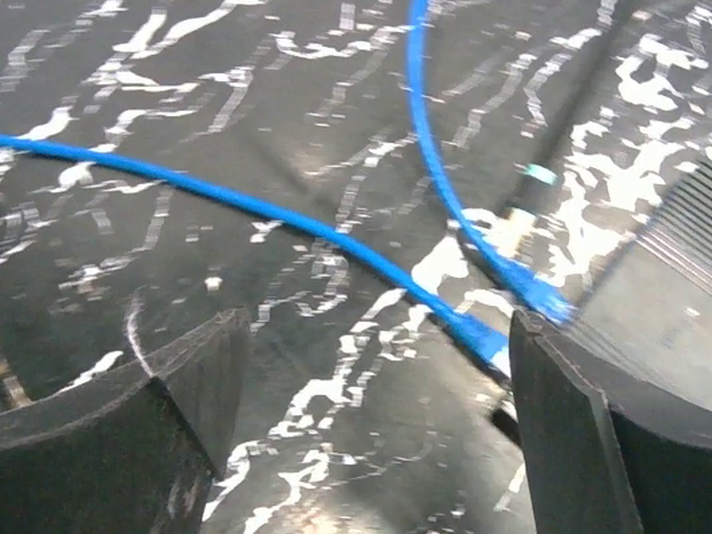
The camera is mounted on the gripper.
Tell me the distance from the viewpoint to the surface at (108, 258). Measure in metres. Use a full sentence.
Along the camera's viewing axis, the surface at (108, 258) is 0.288 metres out.
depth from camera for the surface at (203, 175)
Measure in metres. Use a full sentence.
The estimated depth of the surface at (203, 175) from the camera is 0.294 metres.
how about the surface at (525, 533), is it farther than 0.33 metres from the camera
No.
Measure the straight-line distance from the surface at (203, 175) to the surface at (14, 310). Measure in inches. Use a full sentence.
The Euclidean distance from the surface at (203, 175) to the surface at (14, 310) measures 4.3 inches.
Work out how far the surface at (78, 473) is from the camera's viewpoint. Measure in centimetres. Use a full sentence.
The surface at (78, 473) sits 7.5 centimetres from the camera.
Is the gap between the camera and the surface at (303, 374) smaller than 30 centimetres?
Yes.
